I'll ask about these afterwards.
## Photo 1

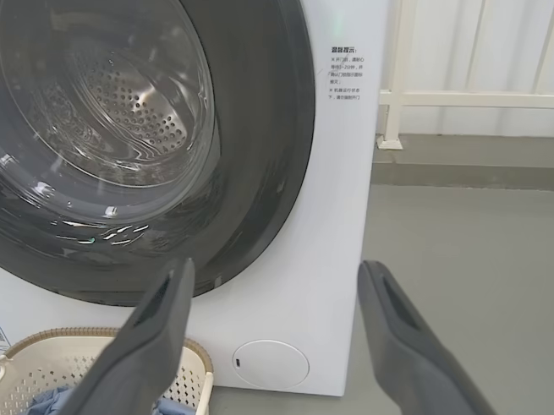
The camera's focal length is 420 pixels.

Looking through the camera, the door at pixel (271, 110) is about 36 centimeters away.
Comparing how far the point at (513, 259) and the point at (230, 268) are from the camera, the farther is the point at (513, 259).
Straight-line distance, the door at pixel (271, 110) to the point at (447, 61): 104 centimeters.
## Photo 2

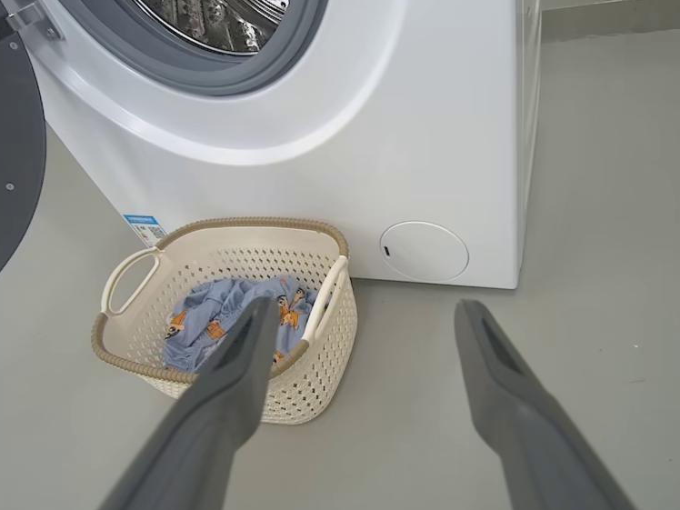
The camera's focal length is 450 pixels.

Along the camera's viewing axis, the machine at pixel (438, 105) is 39 centimeters out.
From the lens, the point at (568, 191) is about 64 centimeters away.
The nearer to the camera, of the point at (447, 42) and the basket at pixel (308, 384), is the point at (447, 42).
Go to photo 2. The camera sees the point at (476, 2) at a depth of 32 centimeters.
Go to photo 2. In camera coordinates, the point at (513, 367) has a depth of 9 centimeters.
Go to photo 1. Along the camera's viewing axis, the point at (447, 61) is 121 centimeters out.
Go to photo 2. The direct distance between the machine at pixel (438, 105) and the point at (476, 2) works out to 9 centimeters.
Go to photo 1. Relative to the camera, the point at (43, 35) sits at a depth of 42 centimeters.
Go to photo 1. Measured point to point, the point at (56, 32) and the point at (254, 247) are 30 centimeters apart.
